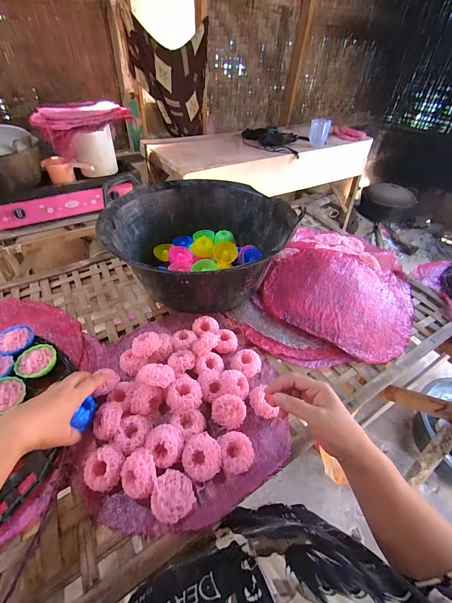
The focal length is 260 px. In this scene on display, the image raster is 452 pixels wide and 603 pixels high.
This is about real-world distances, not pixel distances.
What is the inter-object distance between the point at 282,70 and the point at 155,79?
1101 millimetres

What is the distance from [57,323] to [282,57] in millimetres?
2526

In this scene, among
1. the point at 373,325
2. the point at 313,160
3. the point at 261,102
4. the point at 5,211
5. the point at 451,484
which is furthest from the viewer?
the point at 261,102

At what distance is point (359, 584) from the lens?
0.233 metres

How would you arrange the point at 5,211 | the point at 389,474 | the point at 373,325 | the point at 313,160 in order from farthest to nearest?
the point at 313,160
the point at 5,211
the point at 373,325
the point at 389,474

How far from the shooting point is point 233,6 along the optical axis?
1640 millimetres

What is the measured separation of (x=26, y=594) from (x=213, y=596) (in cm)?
20.9

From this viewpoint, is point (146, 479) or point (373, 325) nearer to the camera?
point (146, 479)

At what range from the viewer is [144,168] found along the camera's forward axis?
1847mm

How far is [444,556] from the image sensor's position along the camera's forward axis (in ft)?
0.899

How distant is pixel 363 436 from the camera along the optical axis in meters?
0.299

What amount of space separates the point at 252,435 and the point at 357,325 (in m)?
0.323

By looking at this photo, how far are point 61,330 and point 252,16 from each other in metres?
2.360

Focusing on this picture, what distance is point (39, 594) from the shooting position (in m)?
0.271

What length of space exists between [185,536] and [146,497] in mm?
62

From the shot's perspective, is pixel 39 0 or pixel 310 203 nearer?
pixel 39 0

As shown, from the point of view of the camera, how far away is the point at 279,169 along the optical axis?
5.622ft

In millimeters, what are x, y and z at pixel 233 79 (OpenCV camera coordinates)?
(53, -1654, 1919)

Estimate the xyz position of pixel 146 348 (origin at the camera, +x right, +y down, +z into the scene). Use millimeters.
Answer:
(-139, 83, 452)

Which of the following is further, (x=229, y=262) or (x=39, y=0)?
(x=39, y=0)

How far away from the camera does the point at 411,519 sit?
0.286 metres

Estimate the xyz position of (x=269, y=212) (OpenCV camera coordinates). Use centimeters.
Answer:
(11.1, -22.5, 65.4)

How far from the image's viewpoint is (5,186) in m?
1.149
